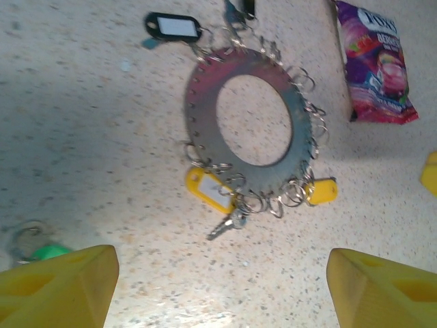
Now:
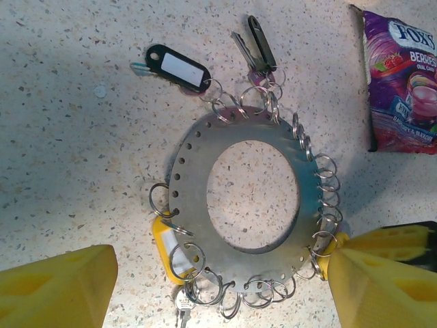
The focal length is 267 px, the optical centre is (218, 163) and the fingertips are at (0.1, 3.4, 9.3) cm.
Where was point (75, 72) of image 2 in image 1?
[103, 49]
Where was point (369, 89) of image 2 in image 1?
[346, 68]
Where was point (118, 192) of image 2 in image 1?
[147, 152]
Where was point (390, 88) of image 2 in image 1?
[364, 65]
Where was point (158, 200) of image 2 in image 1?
[180, 160]
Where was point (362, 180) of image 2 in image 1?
[346, 145]
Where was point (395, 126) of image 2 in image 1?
[370, 97]
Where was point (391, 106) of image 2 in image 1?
[366, 81]
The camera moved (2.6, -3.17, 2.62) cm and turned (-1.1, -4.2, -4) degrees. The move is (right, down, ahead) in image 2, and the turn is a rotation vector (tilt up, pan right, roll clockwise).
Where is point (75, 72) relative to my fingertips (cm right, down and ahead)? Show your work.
Match in image 1: (103, 49)
Lens distortion: small
With the camera's turn undone = (103, 49) rotated by (1.1, 4.2, 4) degrees = (133, 39)
Shift in x = 133 - 75 = 58 px
Pixels from centre = 133 - 218 = -85 px
Depth = (focal length * move right - pixels from centre * move ahead) / shift = (267 * 2.6 - (-85) * 2.62) / 58 = (694.2 - (-222.7)) / 58 = 916.9 / 58 = 15.8 cm
Right of the camera: about -8.6 cm
Down from the camera: about -5.5 cm
Offset = (right, down, depth) - fingertips = (-8.6, -5.5, 15.8) - (0.1, 3.4, 9.3) = (-8.7, -8.9, 6.5) cm
Would closing now pinch that exact spot? no
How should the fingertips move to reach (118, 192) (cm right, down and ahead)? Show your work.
Match in image 1: (147, 152)
Lens distortion: small
With the camera's turn undone = (147, 152) rotated by (1.1, 4.2, 4) degrees = (169, 143)
Shift in x = 169 - 118 = 51 px
Pixels from centre = 169 - 218 = -49 px
Depth = (focal length * move right - pixels from centre * move ahead) / shift = (267 * 2.6 - (-49) * 2.62) / 51 = (694.2 - (-128.38)) / 51 = 822.58 / 51 = 16.1 cm
Right of the camera = (x - centre x) * depth / focal length = (118 - 218) * 16.1 / 267 = -6.0 cm
Down from the camera = (y - centre y) * depth / focal length = (192 - 163) * 16.1 / 267 = 1.7 cm
Offset = (right, down, depth) - fingertips = (-6.0, 1.7, 16.1) - (0.1, 3.4, 9.3) = (-6.1, -1.7, 6.8) cm
Would closing now pinch that exact spot? no
